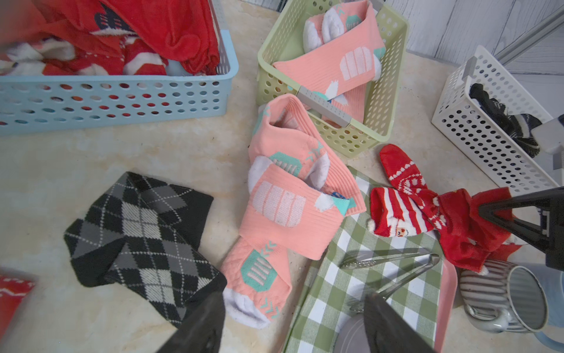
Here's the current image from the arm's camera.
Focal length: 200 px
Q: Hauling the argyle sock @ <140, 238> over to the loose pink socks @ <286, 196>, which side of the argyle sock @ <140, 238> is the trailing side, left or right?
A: left
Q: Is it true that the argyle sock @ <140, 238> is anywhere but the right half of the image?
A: yes
